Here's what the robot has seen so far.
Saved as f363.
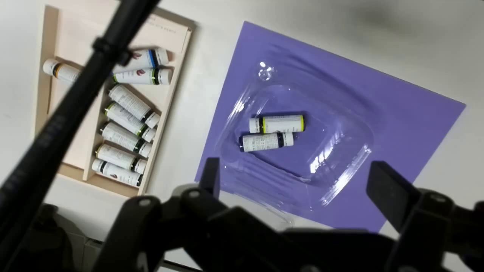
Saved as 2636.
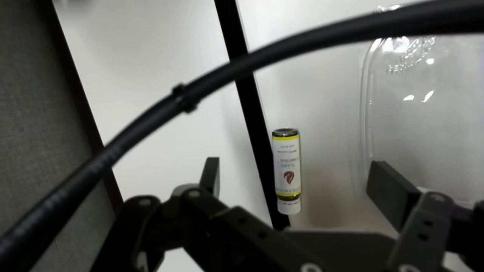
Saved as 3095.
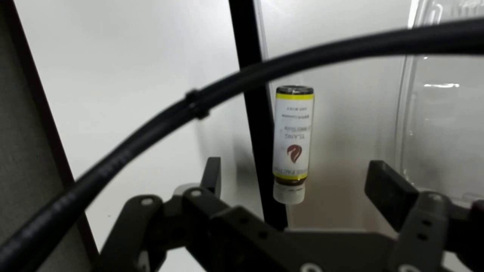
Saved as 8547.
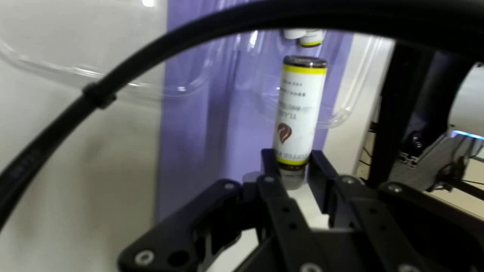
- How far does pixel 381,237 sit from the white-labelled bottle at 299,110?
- About 8.1 centimetres, straight-line.
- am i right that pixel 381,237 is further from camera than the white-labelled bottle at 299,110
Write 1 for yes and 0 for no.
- 0
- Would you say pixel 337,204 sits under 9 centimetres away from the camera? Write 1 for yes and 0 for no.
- 0
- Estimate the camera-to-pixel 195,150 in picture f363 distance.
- Around 43.5 centimetres.
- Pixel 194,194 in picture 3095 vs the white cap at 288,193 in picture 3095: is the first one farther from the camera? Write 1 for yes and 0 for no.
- 0
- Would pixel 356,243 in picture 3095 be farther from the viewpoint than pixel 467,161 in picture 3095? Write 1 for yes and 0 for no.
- 0
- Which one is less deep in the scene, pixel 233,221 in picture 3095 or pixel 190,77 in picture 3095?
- Pixel 233,221 in picture 3095 is closer to the camera.
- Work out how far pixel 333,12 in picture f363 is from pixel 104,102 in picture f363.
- Around 33.4 centimetres.
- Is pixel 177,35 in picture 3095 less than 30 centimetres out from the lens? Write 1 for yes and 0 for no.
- 1
